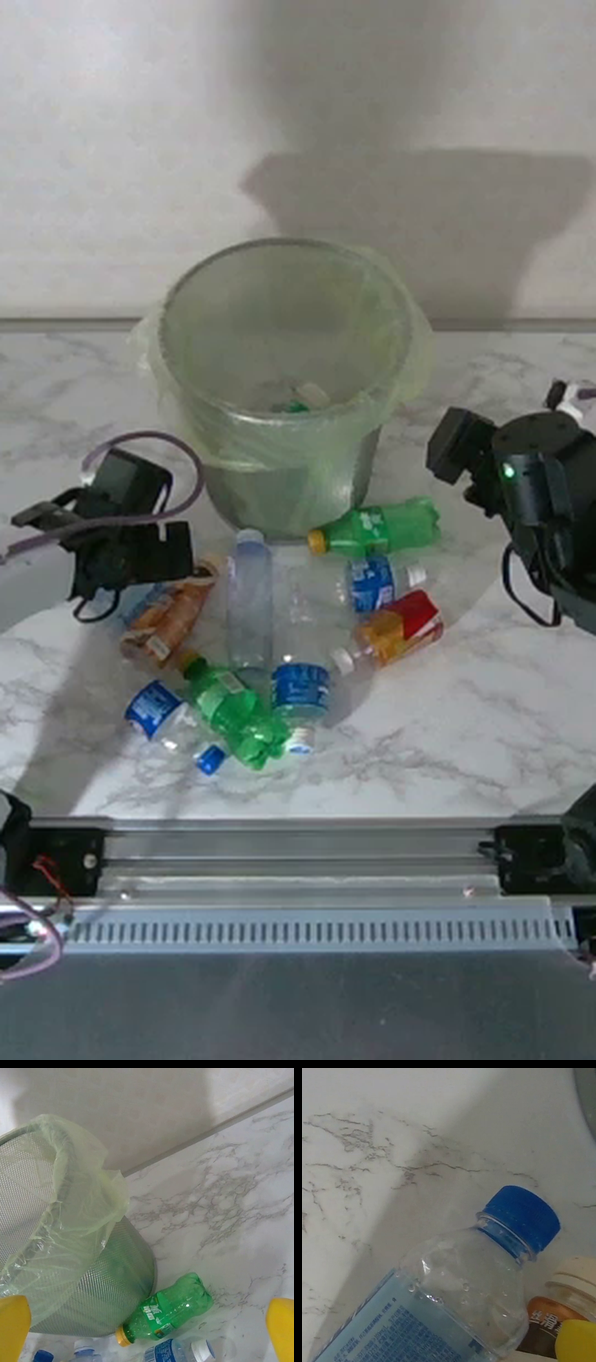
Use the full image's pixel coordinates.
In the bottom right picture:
**Question:** Where do I need to move, side to side and up and down, to be pointing at the blue cap located at (522,1217)?
**Answer:** right by 0.047 m / up by 0.022 m

**Question:** Looking at this photo, what's the depth of the blue cap located at (522,1217)?
**Answer:** 0.121 m

